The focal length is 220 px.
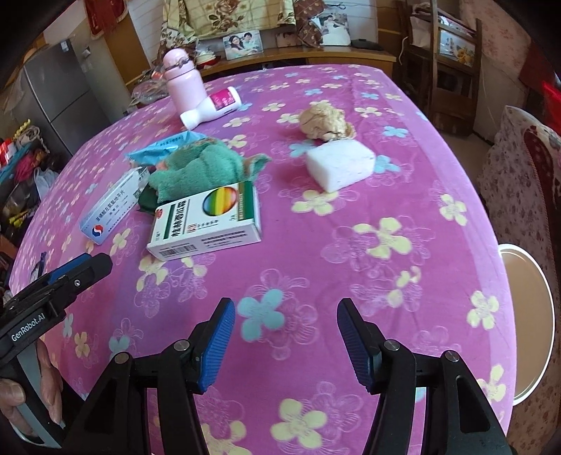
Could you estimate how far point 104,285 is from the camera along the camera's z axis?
0.621ft

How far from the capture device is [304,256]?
0.17 m

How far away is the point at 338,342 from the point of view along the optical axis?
0.13 m

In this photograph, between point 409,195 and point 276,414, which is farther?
point 409,195

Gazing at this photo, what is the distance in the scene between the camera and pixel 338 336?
0.14 m

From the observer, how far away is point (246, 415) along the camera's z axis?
115mm

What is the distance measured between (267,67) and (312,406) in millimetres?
1580

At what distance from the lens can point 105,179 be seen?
1.080ft

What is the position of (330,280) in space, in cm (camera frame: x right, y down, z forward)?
(3.6, 2.4, 15.7)

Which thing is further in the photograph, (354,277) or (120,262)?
(120,262)

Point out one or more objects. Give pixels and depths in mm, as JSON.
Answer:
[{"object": "tipped white bottle", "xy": [210, 107], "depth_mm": 305}, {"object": "long blue-white box", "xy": [112, 207], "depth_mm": 216}, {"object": "white foam block", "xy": [340, 166], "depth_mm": 177}, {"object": "upright pink flask", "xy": [181, 79], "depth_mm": 265}, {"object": "crumpled paper ball", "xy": [324, 121], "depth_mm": 213}, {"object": "rainbow-printed medicine box", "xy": [207, 221], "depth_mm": 169}]

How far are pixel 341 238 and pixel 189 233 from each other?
0.12m

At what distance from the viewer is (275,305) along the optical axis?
154 millimetres

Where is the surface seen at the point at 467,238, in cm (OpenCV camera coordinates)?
(17.8, -1.0, 15.2)

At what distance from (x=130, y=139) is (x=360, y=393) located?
66.8 cm

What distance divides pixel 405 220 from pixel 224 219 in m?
0.16

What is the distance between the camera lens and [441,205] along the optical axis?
17.4 cm

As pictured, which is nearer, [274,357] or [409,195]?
[274,357]
